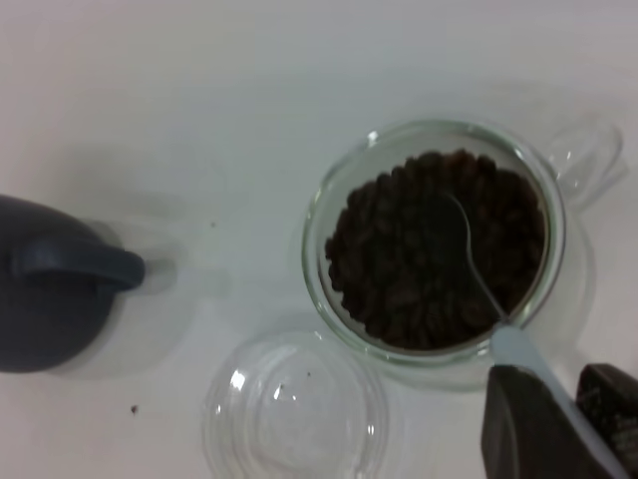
What distance is the spot at (x=24, y=198) from the camera at? about 401 mm
Estimate the real-world distance between the spot at (x=17, y=390) and the spot at (x=565, y=164). about 323 mm
What depth would a depth sensor at the camera report for the spot at (x=565, y=164)? about 262 mm
So is the spot at (x=173, y=115) further from the camera than 700 mm, would you say? True or false? false
